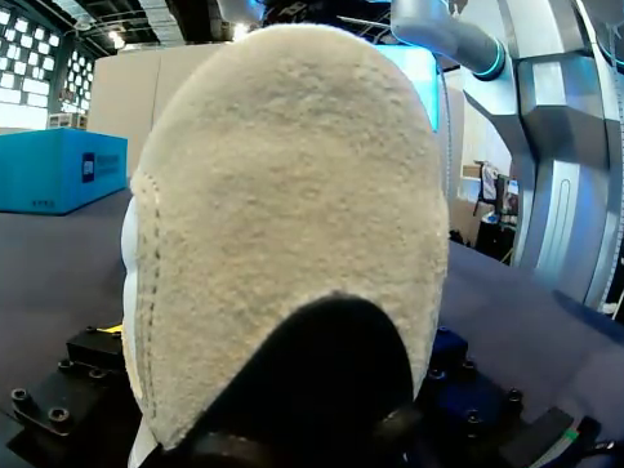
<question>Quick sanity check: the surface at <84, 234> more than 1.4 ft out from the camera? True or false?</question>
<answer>false</answer>
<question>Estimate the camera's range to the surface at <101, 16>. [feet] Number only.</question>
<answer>8.7</answer>
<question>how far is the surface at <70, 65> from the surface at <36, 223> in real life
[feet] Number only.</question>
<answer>20.7</answer>
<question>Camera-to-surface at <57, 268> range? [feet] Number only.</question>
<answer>0.5</answer>
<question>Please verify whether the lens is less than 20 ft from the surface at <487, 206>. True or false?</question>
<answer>true</answer>
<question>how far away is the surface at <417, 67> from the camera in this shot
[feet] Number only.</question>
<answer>5.9</answer>
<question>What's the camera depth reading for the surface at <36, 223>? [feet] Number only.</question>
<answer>0.8</answer>
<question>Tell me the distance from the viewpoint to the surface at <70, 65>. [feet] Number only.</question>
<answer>10.1</answer>
